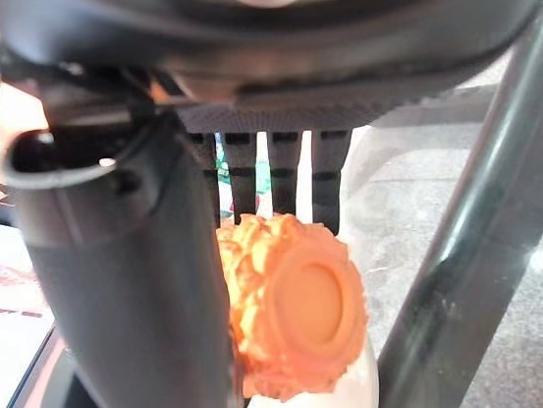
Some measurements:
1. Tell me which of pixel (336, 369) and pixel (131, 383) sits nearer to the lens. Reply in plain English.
That would be pixel (131, 383).
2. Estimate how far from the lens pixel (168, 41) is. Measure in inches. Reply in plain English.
Close to 2.0 inches.
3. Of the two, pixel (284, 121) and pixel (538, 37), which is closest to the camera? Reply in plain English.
I'd say pixel (284, 121).
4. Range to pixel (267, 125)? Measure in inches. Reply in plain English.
It's about 2.9 inches away.
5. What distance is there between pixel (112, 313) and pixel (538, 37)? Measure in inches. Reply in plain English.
About 10.1 inches, straight-line.
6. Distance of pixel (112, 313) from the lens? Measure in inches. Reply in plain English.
2.5 inches.
